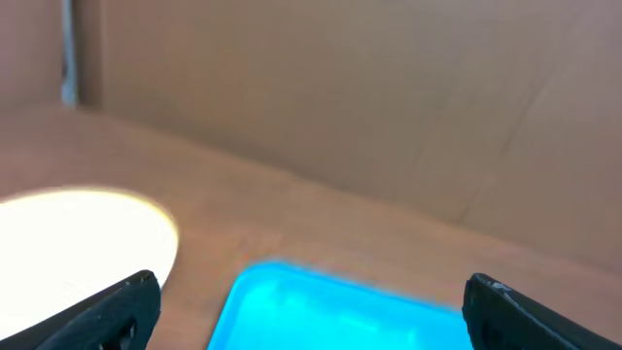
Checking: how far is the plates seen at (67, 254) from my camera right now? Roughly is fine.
31 cm
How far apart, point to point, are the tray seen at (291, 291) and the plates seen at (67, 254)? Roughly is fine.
23 cm
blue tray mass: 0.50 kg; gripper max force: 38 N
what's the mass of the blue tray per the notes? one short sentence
The blue tray's mass is given as 0.50 kg.
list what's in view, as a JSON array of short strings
["white round plate or dish", "blue tray", "brown tabletop", "brown wall or panel", "two black gripper fingers", "thin grey vertical strip"]
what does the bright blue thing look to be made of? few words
Probably plastic
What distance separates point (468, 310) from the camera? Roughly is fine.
9 cm
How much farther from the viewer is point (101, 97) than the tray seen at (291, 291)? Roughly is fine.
31 cm
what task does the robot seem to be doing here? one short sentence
It's not clear, but it may be about to move something to or from the white dish or the blue tray.
